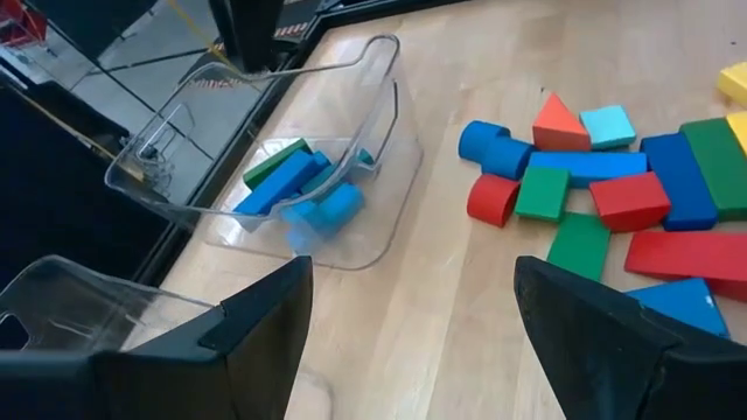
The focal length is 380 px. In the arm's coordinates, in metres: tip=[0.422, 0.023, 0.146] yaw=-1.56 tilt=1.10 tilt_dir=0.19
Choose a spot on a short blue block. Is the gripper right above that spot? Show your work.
Short blue block: pixel (693, 214)
Where the gripper would land: (478, 407)
Error right in the picture ≈ 0.143 m
Error up in the picture ≈ 0.086 m
Picture right, in the arm's axes = (cos(yaw), sin(yaw)) = (cos(-1.56), sin(-1.56)) = (0.011, -1.000)
Picture up, in the arm's axes = (-sin(yaw), cos(yaw)) = (1.000, 0.011)
Move = error right × picture right + error up × picture up = 0.143 × (0.011, -1.000) + 0.086 × (1.000, 0.011) = (0.088, -0.142) m
New position = tip + move = (0.422, 0.023) + (0.088, -0.142) = (0.510, -0.119) m
Distance to move = √(0.088² + (-0.142)²) = 0.167 m
Lined up (within 0.02 m)? 0.167 ≥ 0.02, so no
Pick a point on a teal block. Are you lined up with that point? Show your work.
Teal block: pixel (605, 121)
Where the gripper would land: (478, 407)
Error right in the picture ≈ 0.127 m
Error up in the picture ≈ 0.175 m
Picture right, in the arm's axes = (cos(yaw), sin(yaw)) = (cos(-1.56), sin(-1.56)) = (0.011, -1.000)
Picture up, in the arm's axes = (-sin(yaw), cos(yaw)) = (1.000, 0.011)
Move = error right × picture right + error up × picture up = 0.127 × (0.011, -1.000) + 0.175 × (1.000, 0.011) = (0.176, -0.125) m
New position = tip + move = (0.422, 0.023) + (0.176, -0.125) = (0.598, -0.102) m
Distance to move = √(0.176² + (-0.125)²) = 0.216 m
Lined up (within 0.02 m)? 0.216 ≥ 0.02, so no
